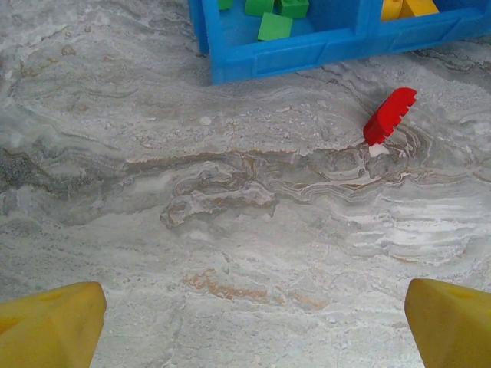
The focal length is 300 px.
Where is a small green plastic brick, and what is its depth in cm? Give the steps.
Position in the image: (275, 27)
Edges: (260, 25), (290, 33)
Span in pixels = √((290 − 260)² + (33 − 25)²) = 31 px
Physical span ≈ 3.1 cm
Distance from the camera = focal length × physical span ÷ span in pixels = 300 × 3.1 ÷ 31 = 30.0 cm
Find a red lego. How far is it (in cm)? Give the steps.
Position in the image: (386, 118)
Edges: (367, 142), (411, 89)
Span in pixels = √((411 − 367)² + (142 − 89)²) = 69 px
Physical span ≈ 6.8 cm
Distance from the camera = focal length × physical span ÷ span in pixels = 300 × 6.8 ÷ 69 = 29.6 cm
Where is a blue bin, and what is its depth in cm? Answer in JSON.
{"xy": [340, 30], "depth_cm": 28.2}
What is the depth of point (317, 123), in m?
0.315
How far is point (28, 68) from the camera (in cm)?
30.5
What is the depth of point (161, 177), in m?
0.280
